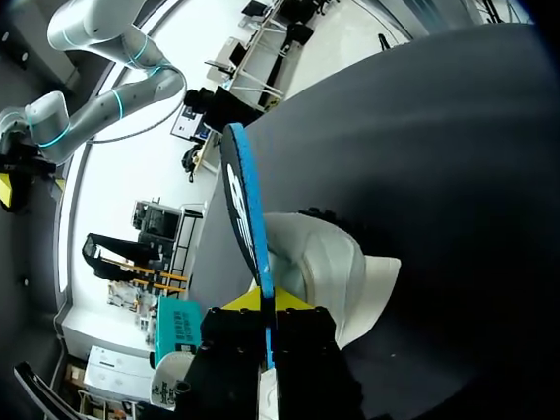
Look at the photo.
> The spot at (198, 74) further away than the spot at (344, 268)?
Yes
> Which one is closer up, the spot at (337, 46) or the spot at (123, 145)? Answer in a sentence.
The nearer to the camera, of the spot at (337, 46) and the spot at (123, 145), is the spot at (337, 46).
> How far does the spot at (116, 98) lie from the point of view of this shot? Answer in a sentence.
In camera coordinates, the spot at (116, 98) has a depth of 1.2 ft.
